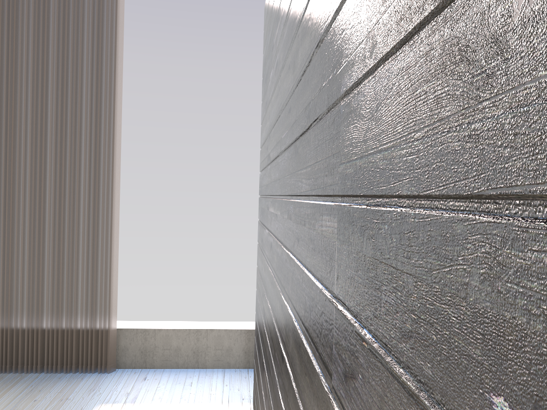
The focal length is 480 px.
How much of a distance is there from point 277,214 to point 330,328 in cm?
83

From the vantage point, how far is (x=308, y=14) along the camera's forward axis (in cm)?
92

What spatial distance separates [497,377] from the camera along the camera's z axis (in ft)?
0.77

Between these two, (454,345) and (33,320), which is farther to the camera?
(33,320)

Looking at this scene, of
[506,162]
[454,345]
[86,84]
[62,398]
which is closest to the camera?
[506,162]

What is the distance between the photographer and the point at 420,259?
335 millimetres

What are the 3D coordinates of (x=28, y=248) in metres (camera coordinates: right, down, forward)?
(-1.50, 0.27, 2.94)

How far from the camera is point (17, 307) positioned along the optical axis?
2.94 metres

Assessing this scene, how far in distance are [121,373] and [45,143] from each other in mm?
1500

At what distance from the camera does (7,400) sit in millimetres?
2577

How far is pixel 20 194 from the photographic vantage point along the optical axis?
2.94m

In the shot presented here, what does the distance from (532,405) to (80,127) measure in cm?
309

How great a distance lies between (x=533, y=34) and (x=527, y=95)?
0.09 feet

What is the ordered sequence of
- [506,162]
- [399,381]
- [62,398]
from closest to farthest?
[506,162] < [399,381] < [62,398]

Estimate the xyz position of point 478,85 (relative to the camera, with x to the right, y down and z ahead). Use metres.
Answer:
(0.11, -0.07, 0.26)

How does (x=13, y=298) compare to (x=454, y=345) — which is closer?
(x=454, y=345)

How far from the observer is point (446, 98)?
11.8 inches

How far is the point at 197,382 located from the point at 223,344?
1.03 ft

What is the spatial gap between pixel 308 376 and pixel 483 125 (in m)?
0.63

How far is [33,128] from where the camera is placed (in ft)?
9.63

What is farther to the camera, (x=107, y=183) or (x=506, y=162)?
(x=107, y=183)

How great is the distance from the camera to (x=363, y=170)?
0.49 meters

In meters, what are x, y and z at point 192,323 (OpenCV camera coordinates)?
(-0.55, 0.80, 3.24)
